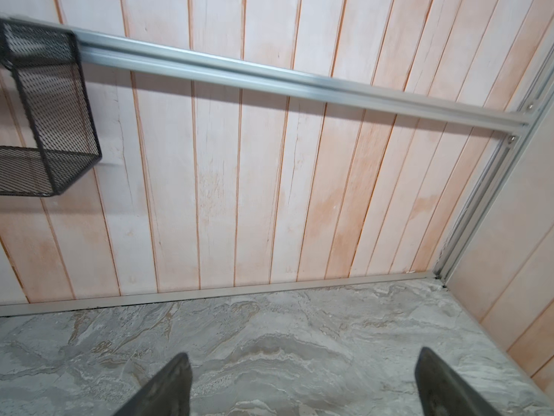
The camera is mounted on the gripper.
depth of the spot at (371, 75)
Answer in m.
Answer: around 0.392 metres
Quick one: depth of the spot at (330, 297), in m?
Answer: around 0.510 metres
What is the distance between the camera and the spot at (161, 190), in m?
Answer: around 0.429 metres
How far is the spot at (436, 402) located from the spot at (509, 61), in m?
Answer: around 0.581 metres
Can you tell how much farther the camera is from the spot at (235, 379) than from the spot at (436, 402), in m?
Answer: around 0.300 metres
